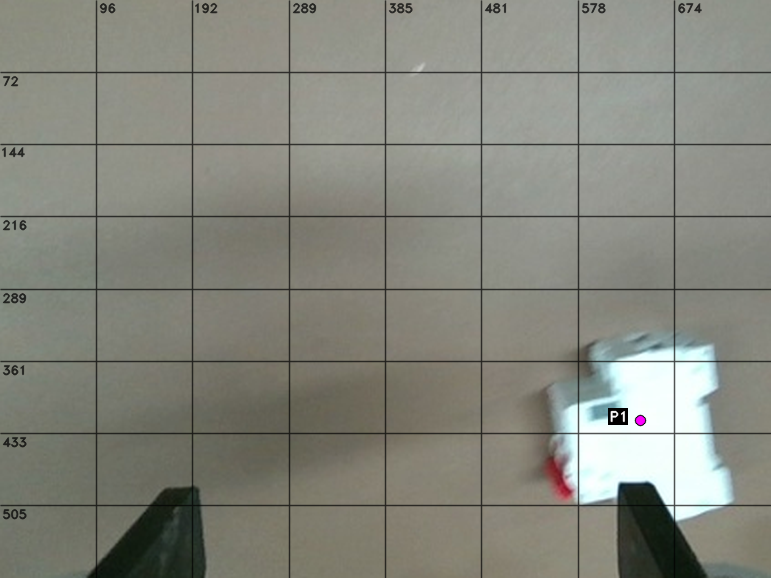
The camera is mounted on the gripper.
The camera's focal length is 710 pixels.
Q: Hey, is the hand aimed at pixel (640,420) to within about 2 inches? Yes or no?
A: no
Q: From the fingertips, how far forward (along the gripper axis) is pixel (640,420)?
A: Something like 5.4 inches.
